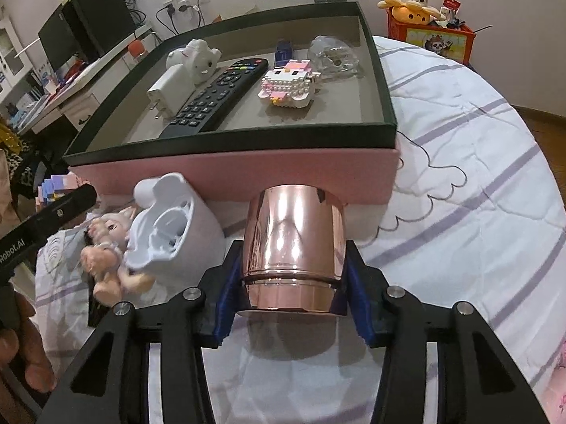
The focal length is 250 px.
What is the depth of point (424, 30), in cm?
65.1
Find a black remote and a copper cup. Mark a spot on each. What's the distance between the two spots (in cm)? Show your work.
Black remote: at (208, 107), depth: about 19.6 cm
Copper cup: at (295, 230), depth: about 9.8 cm
Gap in the image plane: about 11.2 cm
Depth gap = 19.6 - 9.8 = 9.8 cm
Distance = sqrt(gap in the image plane^2 + depth gap^2) = sqrt(11.2^2 + 9.8^2) = 14.9 cm
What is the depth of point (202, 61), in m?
0.250
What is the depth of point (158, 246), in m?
0.116
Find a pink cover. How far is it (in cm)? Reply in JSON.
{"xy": [359, 176], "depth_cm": 12.1}
